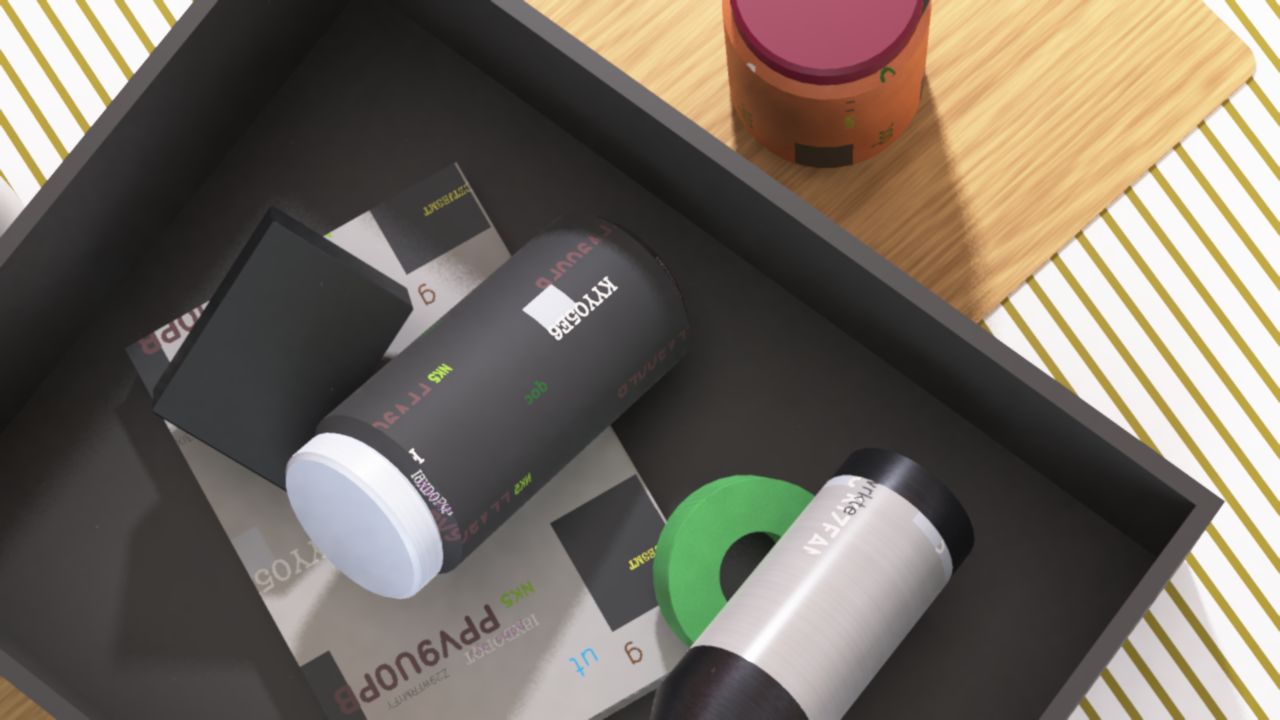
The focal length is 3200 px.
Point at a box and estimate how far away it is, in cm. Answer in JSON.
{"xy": [280, 346], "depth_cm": 116.1}
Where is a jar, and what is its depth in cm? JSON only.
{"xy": [488, 405], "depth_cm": 112.7}
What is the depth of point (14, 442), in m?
1.24
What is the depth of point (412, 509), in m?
1.11
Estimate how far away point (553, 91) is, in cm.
120.5
